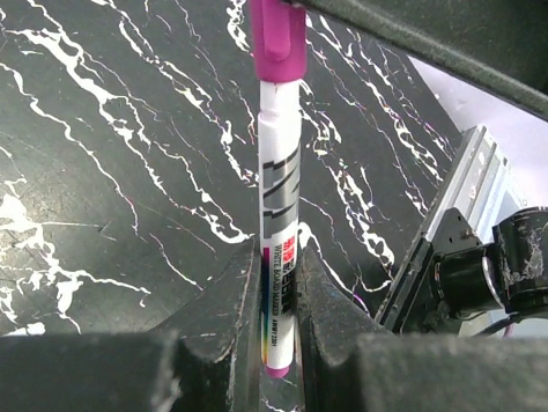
Query: closer one? the surface at [7, 166] / the surface at [519, 220]
Tell me briefly.
Result: The surface at [7, 166] is in front.
Query: please estimate depth for the surface at [21, 212]
Tell me briefly.
Result: Somewhere near 0.248 meters.
Query: Out of the surface at [478, 262] and the surface at [274, 169], which is closer in? Tell me briefly.
Result: The closer one is the surface at [274, 169].
Query: Judge whether the surface at [235, 325] lies more than 0.04 meters away from the camera.
Result: yes
Query: Is the surface at [155, 175] more distant from the camera than 0.52 meters?
Result: no
